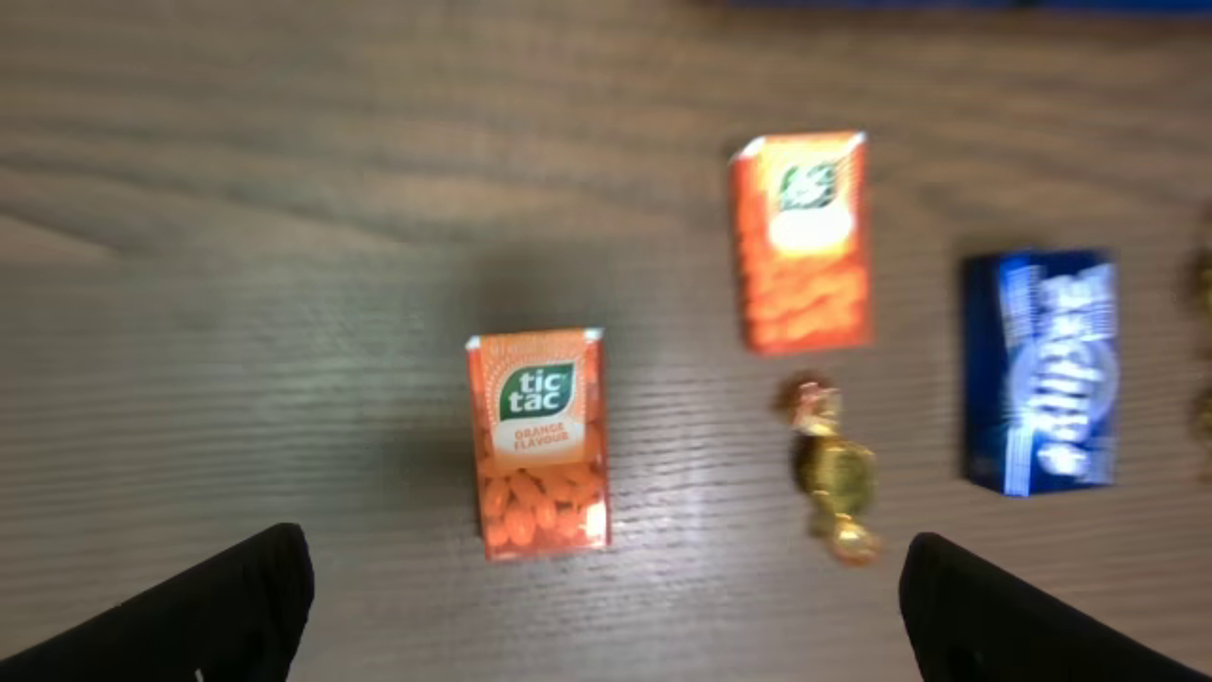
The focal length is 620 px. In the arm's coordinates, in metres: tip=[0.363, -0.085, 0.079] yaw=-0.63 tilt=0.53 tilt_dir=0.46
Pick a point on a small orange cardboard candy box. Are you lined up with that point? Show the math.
Small orange cardboard candy box: at (536, 370)
Spot straight below the gripper: (538, 469)
Gap right in the image ≈ -0.001 m
Gap up in the image ≈ 0.028 m
Image right, in the arm's axes = (cos(yaw), sin(yaw)) = (cos(-0.63), sin(-0.63)) = (0.808, -0.589)
Image up, in the arm's axes = (-sin(yaw), cos(yaw)) = (0.589, 0.808)
Move = gap right * image right + gap up * image up = -0.001 * (0.808, -0.589) + 0.028 * (0.589, 0.808) = (0.016, 0.023) m
Goal = tip + move = (0.363, -0.085) + (0.016, 0.023) = (0.379, -0.062) m
Length of the move = sqrt(0.016^2 + 0.023^2) = 0.028 m
Lined up (within 0.02 m)? 0.028 >= 0.02, so no
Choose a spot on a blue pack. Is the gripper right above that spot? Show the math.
Blue pack: at (1042, 347)
Spot straight below the gripper: (538, 469)
Gap right in the image ≈ 0.153 m
Gap up in the image ≈ 0.036 m
Image right, in the arm's axes = (cos(yaw), sin(yaw)) = (cos(-0.63), sin(-0.63)) = (0.808, -0.589)
Image up, in the arm's axes = (-sin(yaw), cos(yaw)) = (0.589, 0.808)
Move = gap right * image right + gap up * image up = 0.153 * (0.808, -0.589) + 0.036 * (0.589, 0.808) = (0.145, -0.061) m
Goal = tip + move = (0.363, -0.085) + (0.145, -0.061) = (0.508, -0.146) m
Length of the move = sqrt(0.145^2 + (-0.061)^2) = 0.157 m
Lined up (within 0.02 m)? 0.157 >= 0.02, so no
